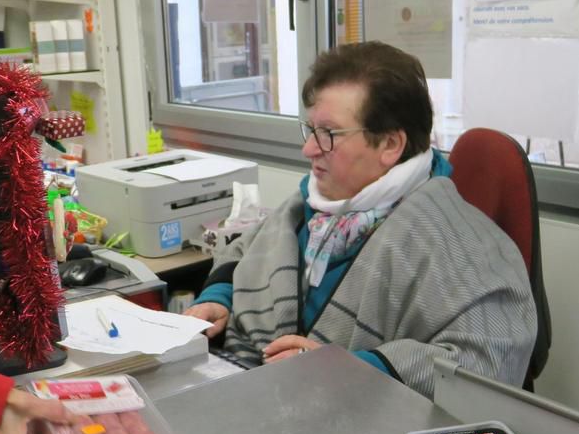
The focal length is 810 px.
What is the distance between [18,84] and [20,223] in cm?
19

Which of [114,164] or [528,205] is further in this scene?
[114,164]

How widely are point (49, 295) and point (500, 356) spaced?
81 cm

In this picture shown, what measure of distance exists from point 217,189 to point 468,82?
797mm

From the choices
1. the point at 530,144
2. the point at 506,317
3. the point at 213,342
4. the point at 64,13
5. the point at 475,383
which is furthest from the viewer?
the point at 64,13

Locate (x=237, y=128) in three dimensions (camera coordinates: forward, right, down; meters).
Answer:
(3.09, -0.20, -0.34)

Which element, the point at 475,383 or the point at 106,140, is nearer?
the point at 475,383

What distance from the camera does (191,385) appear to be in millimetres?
1244

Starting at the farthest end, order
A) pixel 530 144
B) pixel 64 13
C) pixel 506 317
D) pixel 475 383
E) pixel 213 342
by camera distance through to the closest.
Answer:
1. pixel 64 13
2. pixel 530 144
3. pixel 213 342
4. pixel 506 317
5. pixel 475 383

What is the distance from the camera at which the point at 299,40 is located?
275 centimetres

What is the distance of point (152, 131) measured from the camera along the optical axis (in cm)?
328

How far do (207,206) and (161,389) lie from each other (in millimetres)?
1252

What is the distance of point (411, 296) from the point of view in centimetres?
158

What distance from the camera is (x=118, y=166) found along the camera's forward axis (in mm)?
2577

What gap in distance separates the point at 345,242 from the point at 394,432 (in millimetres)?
668

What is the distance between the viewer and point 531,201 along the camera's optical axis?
69.3 inches

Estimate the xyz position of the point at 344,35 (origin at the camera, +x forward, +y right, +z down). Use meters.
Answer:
(2.65, 0.18, -0.59)

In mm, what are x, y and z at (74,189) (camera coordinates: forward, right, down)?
(2604, -700, -89)

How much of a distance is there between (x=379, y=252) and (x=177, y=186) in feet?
3.03

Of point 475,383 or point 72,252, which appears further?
point 72,252

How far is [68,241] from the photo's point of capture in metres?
2.00

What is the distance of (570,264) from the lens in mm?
2107

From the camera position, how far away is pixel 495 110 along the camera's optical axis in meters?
2.21
